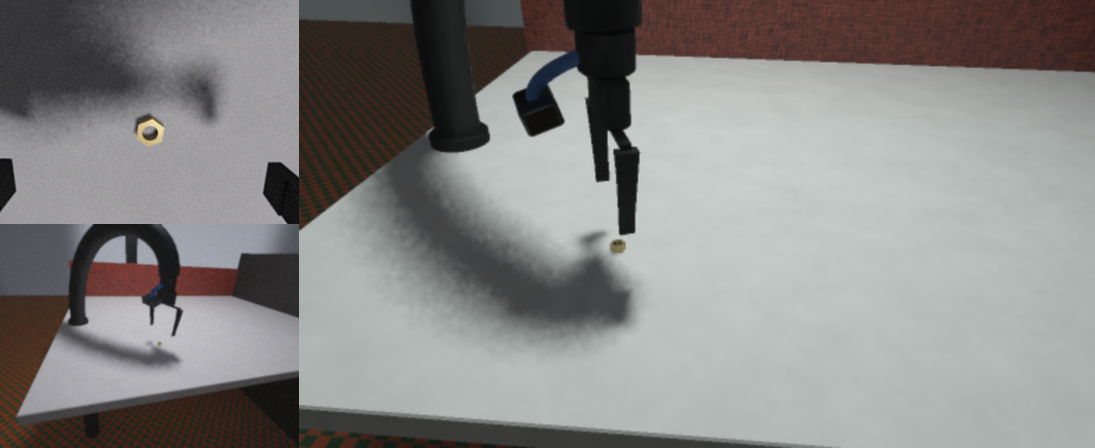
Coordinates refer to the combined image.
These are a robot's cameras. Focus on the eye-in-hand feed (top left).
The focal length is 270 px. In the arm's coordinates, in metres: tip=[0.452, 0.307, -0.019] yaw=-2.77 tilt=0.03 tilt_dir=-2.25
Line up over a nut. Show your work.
Nut: pixel (150, 138)
Going straight down, the gripper lands at: (139, 130)
Error right in the picture ≈ 0.007 m
Error up in the picture ≈ -0.007 m
Picture right, in the arm's axes = (cos(yaw), sin(yaw)) = (cos(-2.77), sin(-2.77)) = (-0.932, -0.363)
Picture up, in the arm's axes = (-sin(yaw), cos(yaw)) = (0.363, -0.932)
Move = error right * picture right + error up * picture up = 0.007 * (-0.932, -0.363) + (-0.007) * (0.363, -0.932) = (-0.009, 0.004) m
New position = tip + move = (0.452, 0.307) + (-0.009, 0.004) = (0.443, 0.311) m
Distance to move = sqrt((-0.009)^2 + 0.004^2) = 0.010 m
Lined up already (within 0.02 m)? 0.010 < 0.02, so yes
